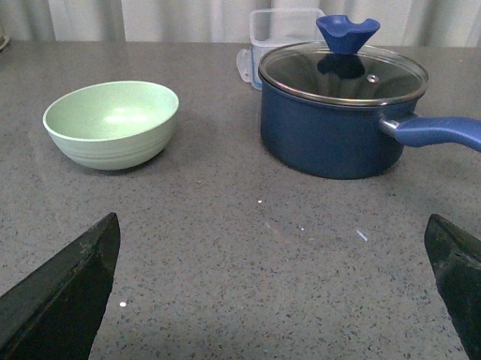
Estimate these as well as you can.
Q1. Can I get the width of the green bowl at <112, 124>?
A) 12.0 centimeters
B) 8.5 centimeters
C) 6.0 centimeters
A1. A)

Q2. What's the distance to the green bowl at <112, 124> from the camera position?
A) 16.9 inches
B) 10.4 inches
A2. A)

